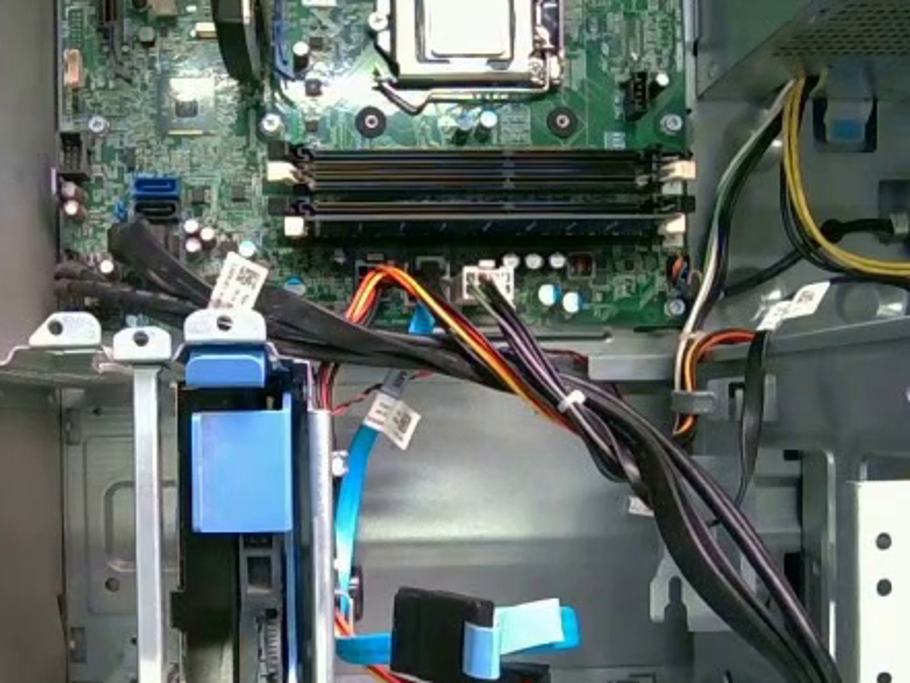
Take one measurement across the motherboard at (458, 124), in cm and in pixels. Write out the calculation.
Actual size ≈ 24.4 cm
Endpoints: (60, 124), (686, 124)
Apparent size = 686 − 60 = 626 px
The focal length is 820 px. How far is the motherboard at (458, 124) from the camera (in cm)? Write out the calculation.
Depth = focal length × actual size / apparent size = 820 × 24.4 / 626 = 32.0 cm
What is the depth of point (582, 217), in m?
0.294
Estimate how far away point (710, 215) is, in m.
0.327
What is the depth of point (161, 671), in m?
0.180
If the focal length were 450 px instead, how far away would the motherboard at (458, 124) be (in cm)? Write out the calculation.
Depth = focal length × actual size / apparent size = 450 × 24.4 / 626 = 17.5 cm
